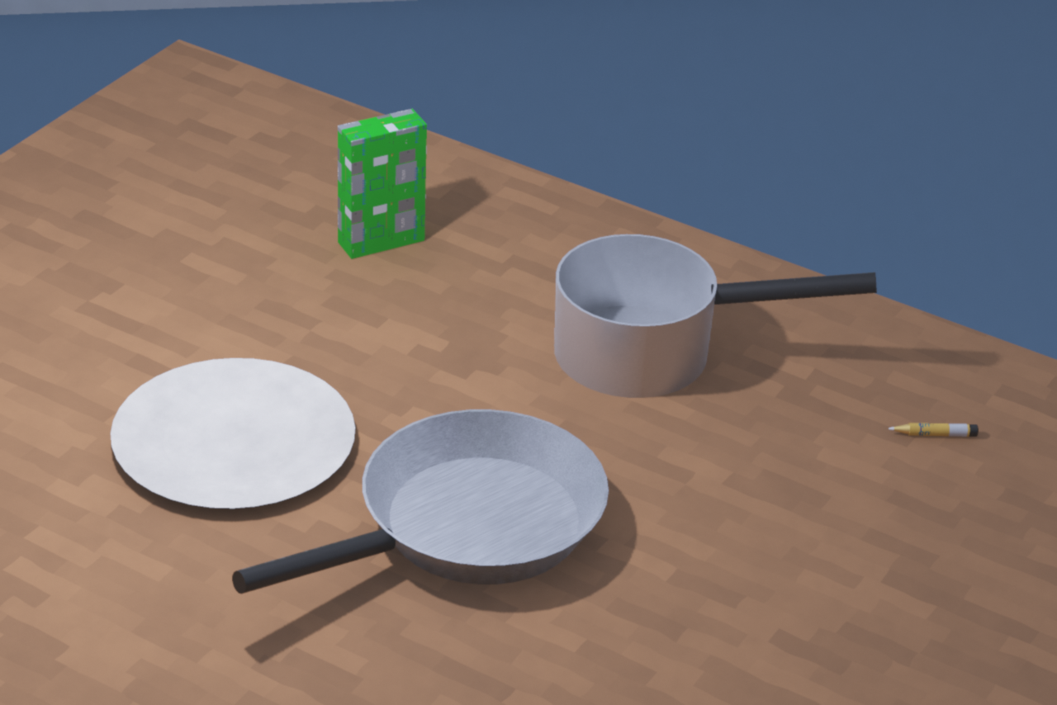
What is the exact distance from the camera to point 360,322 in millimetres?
2807

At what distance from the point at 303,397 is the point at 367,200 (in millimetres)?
292

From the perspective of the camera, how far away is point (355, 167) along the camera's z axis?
9.296 feet

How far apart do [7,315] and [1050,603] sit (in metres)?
1.141

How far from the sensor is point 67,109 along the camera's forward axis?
15.080 ft

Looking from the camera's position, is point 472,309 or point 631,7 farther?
point 631,7

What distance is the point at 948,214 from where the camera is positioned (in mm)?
4438

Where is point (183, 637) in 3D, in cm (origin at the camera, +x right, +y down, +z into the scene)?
(-31.9, 26.4, 239.4)

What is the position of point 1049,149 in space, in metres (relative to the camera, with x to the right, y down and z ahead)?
(0.930, -0.362, 4.623)

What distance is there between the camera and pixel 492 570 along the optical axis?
243.8 cm

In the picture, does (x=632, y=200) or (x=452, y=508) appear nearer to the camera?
(x=452, y=508)

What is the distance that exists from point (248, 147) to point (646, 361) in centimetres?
65.5

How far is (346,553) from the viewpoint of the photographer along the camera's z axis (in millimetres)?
2424

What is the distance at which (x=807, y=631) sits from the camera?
2.436m

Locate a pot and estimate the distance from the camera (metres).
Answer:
[650, 296], 2.835 metres

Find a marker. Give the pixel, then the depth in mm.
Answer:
(938,429), 2678 mm

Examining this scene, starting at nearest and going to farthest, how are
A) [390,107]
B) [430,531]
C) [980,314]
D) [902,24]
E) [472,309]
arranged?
[430,531], [472,309], [980,314], [390,107], [902,24]

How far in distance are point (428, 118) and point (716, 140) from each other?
1.686 ft

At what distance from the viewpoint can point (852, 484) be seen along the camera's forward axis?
2617mm
